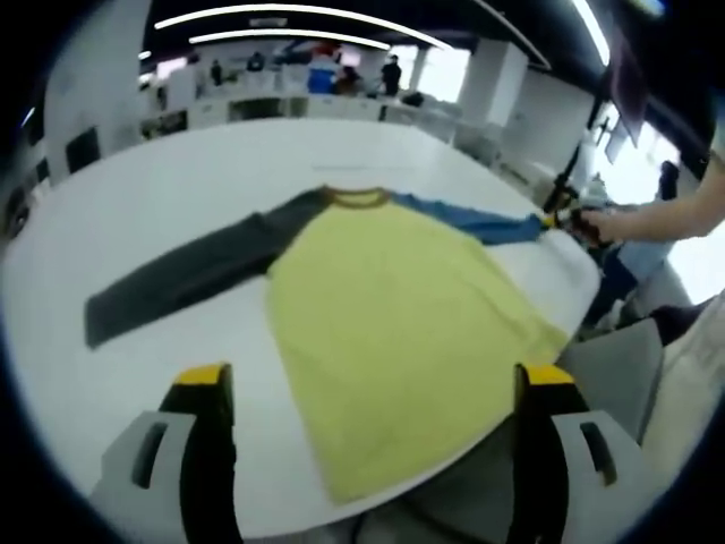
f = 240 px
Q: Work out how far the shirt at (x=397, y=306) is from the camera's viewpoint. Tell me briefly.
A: 11.0 inches from the camera.
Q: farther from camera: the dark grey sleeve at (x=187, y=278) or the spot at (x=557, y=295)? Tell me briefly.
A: Probably the spot at (x=557, y=295).
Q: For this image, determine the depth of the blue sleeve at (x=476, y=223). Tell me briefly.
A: Around 18.3 inches.
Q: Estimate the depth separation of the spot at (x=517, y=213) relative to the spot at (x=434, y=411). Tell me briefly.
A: 15.9 inches more distance.
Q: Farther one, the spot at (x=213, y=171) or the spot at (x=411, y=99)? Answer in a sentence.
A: The spot at (x=411, y=99) is farther.
